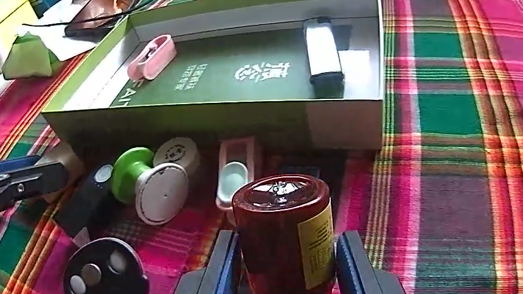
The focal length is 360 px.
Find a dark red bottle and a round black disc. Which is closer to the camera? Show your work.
Dark red bottle: pixel (287, 244), depth ≈ 10.5 cm
Round black disc: pixel (104, 280), depth ≈ 14.8 cm
Comparison: 10.5 < 14.8
Closer to the camera: dark red bottle
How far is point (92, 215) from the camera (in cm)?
17.7
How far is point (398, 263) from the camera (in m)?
0.147
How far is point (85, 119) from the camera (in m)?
0.221
